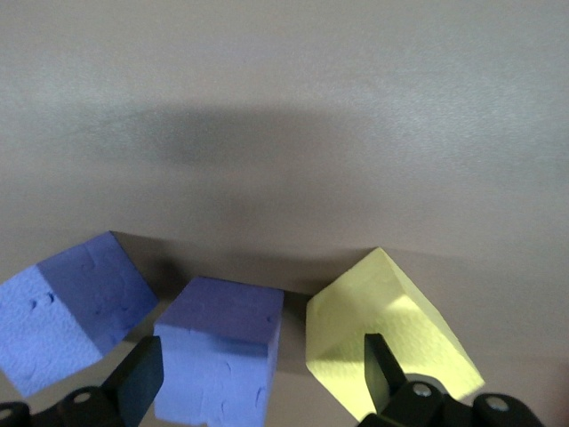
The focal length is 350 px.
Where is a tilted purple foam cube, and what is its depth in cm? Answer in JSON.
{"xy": [71, 320], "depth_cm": 17.3}
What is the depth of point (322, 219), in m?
0.21
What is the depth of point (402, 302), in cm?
14.7
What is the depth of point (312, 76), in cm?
18.9
